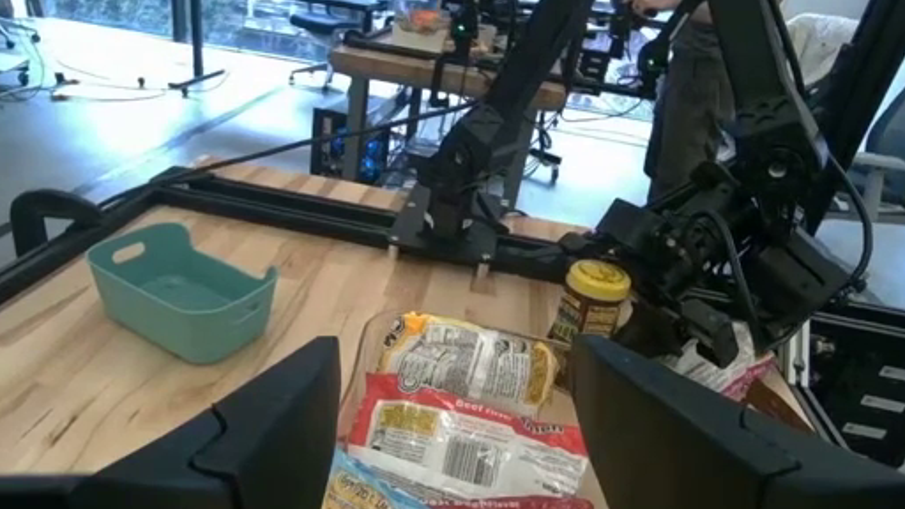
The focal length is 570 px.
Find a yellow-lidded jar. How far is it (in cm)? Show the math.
Location: (593, 304)
Edge pixels: (565, 297), (621, 313)
Size in the image = √((621 − 565)² + (313 − 297)²) = 58 px
Actual size ≈ 4.8 cm
Depth = focal length × actual size ÷ size in the image = 570 × 4.8 ÷ 58 = 47.2 cm
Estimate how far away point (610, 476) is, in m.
0.090
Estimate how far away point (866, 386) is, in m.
0.646
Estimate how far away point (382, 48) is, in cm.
193.9
